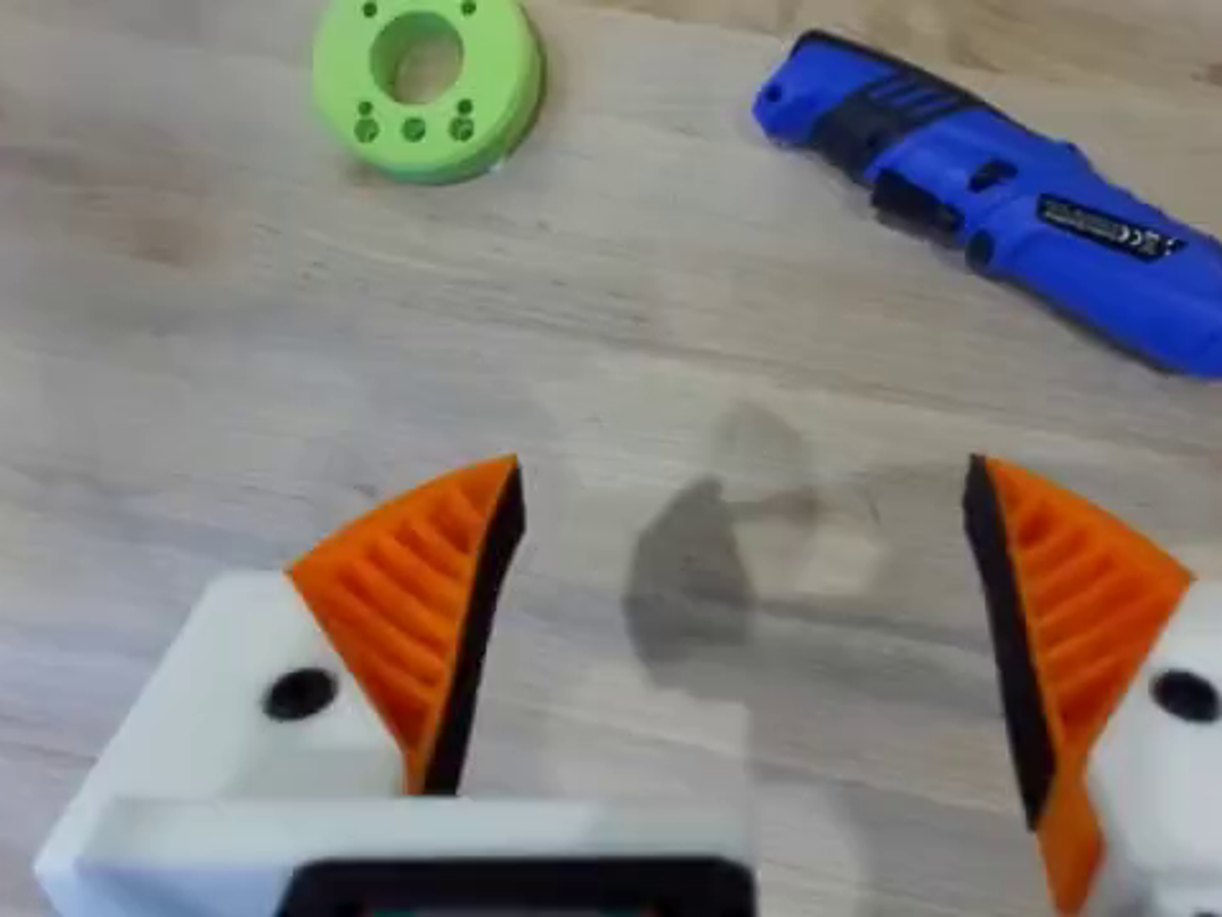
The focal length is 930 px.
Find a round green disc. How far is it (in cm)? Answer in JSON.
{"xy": [441, 138], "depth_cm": 36.0}
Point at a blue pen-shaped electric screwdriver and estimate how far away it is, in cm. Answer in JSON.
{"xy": [1001, 189], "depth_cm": 32.4}
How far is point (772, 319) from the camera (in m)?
0.37
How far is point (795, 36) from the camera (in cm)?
37.4
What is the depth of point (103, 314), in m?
0.39
